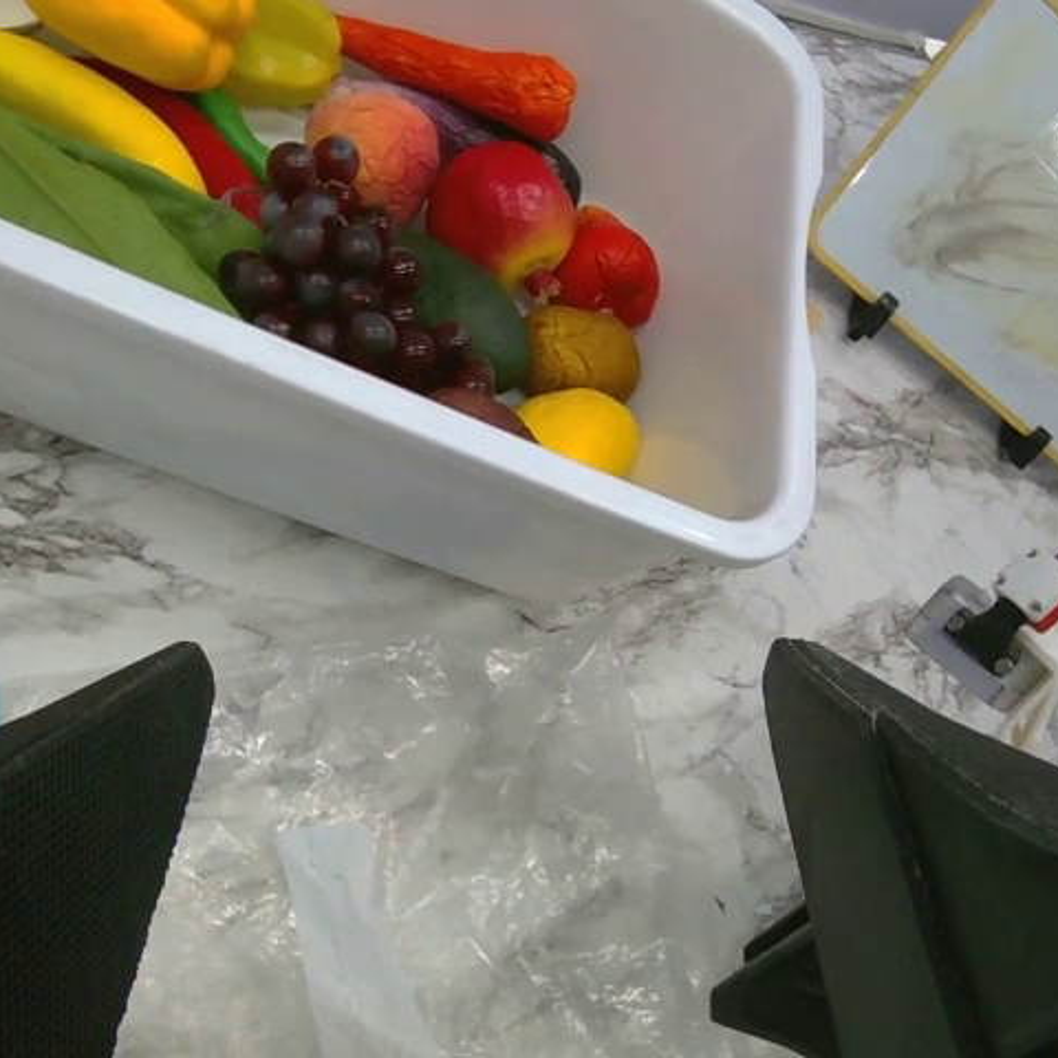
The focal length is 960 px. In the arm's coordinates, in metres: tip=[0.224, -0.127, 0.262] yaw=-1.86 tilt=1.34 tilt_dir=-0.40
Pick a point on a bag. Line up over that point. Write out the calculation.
Bag: pixel (516, 816)
Where the gripper would land: (217, 853)
Error right in the picture ≈ 0.124 m
Error up in the picture ≈ 0.021 m
Picture right, in the arm's axes = (cos(yaw), sin(yaw)) = (cos(-1.86), sin(-1.86)) = (-0.285, -0.958)
Picture up, in the arm's axes = (-sin(yaw), cos(yaw)) = (0.958, -0.285)
Move = error right · picture right + error up · picture up = 0.124 · (-0.285, -0.958) + 0.021 · (0.958, -0.285) = (-0.015, -0.125) m
Target = tip + move = (0.224, -0.127) + (-0.015, -0.125) = (0.209, -0.252) m
Length of the move = √((-0.015)² + (-0.125)²) = 0.126 m
Lined up to begin with (within 0.02 m)? 0.126 ≥ 0.02, so no
